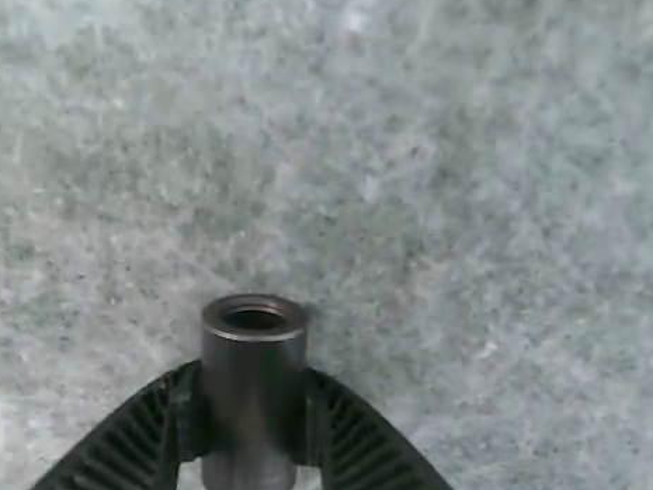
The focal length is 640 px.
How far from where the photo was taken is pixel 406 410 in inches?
5.02

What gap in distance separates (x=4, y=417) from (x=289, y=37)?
0.091 meters

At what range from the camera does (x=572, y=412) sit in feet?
0.429

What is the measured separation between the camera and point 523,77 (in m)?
0.114

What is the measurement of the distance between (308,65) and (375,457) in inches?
2.60

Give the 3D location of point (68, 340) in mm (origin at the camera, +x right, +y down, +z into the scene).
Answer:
(-50, 18, 119)

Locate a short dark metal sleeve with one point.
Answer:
[250, 326]

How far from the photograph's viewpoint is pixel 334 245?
0.118 m

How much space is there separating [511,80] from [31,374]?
0.104m

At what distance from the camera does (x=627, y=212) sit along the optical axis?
122 mm

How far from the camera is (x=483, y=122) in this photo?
0.379 feet

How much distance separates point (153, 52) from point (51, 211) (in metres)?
0.034

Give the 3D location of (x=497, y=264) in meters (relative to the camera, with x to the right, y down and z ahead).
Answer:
(0.032, 0.004, 0.122)

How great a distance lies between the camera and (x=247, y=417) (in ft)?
0.355

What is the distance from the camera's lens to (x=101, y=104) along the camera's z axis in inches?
4.31
